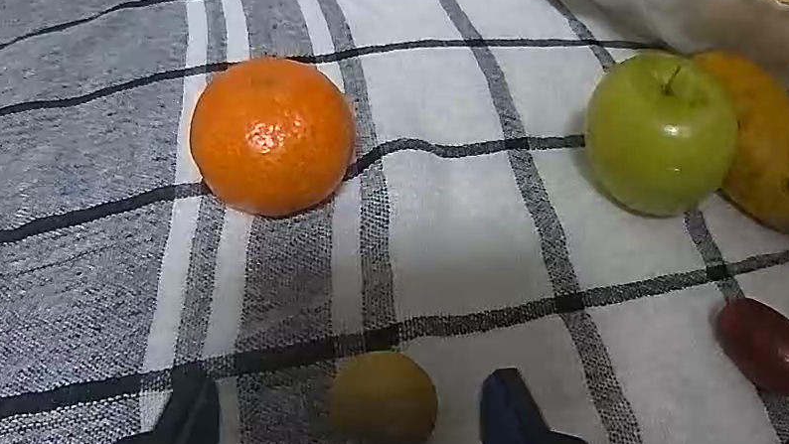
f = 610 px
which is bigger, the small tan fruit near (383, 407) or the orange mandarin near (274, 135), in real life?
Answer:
the orange mandarin
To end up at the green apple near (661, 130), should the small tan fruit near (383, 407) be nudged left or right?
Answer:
right
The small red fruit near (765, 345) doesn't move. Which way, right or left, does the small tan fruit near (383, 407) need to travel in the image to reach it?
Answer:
right
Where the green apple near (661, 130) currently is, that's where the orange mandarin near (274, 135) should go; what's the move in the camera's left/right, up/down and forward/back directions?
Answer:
right by 105 millimeters / up by 3 millimeters / back by 1 millimeter
